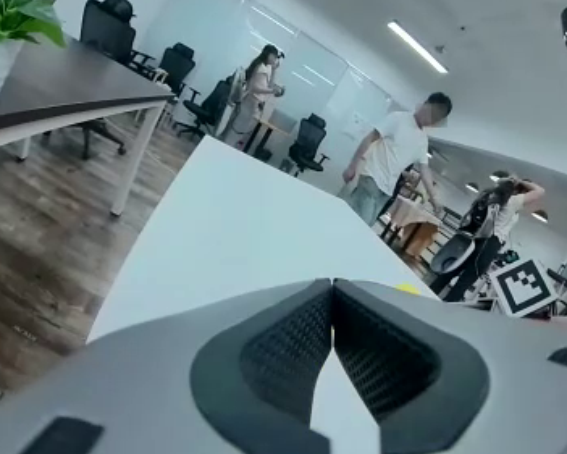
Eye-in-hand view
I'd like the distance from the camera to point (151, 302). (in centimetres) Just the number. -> 22
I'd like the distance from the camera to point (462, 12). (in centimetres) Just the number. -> 211
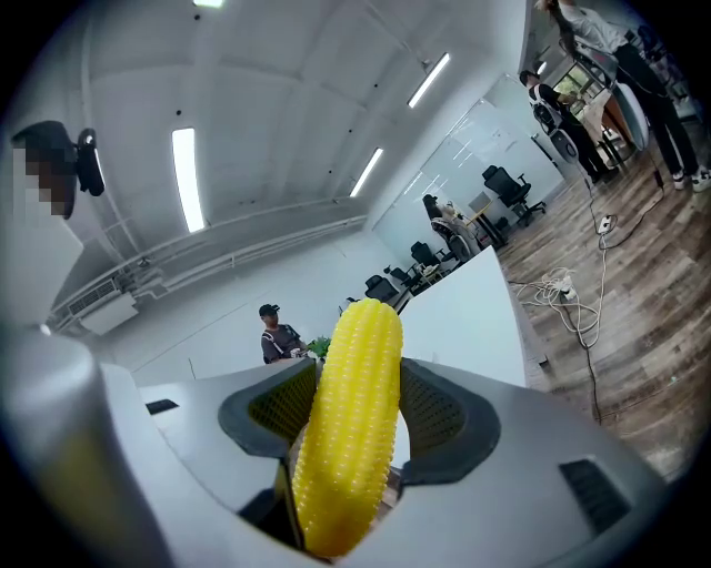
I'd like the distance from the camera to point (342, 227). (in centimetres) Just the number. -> 472
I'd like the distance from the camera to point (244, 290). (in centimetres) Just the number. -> 288
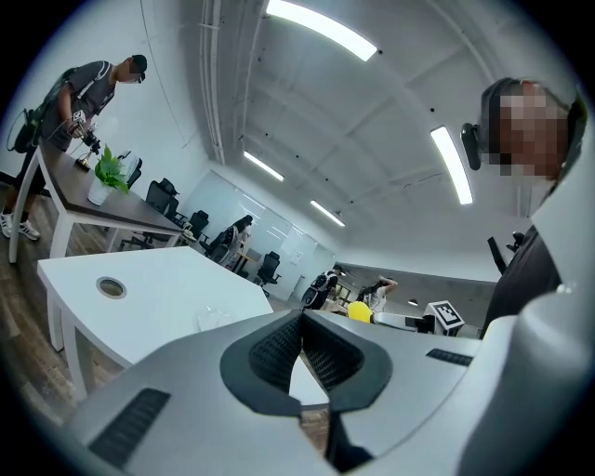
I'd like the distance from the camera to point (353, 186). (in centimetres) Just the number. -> 385
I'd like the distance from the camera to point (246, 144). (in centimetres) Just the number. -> 395
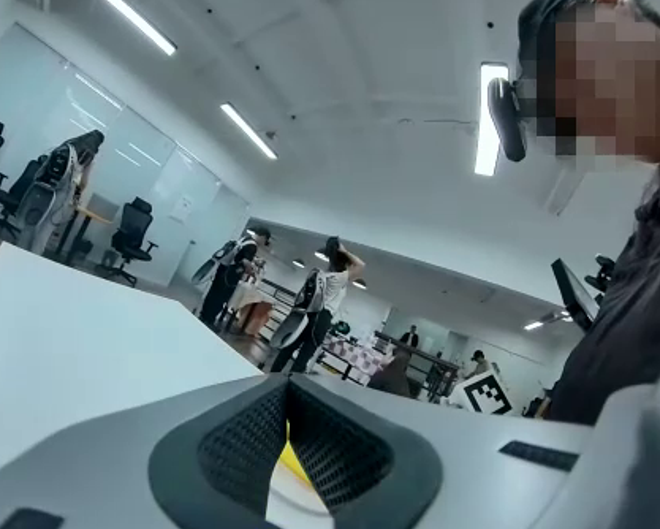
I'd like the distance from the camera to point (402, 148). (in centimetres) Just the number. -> 380
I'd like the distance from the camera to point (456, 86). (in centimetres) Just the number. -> 239
